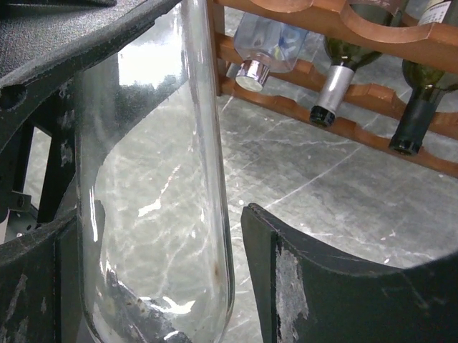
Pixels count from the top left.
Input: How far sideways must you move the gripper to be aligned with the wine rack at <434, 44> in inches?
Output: 8.2 inches to the right
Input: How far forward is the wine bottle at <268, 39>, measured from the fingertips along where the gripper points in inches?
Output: roughly 9.7 inches
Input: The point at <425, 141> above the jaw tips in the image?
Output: yes
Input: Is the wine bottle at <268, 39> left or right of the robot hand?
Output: right
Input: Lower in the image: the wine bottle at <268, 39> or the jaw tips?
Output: the jaw tips
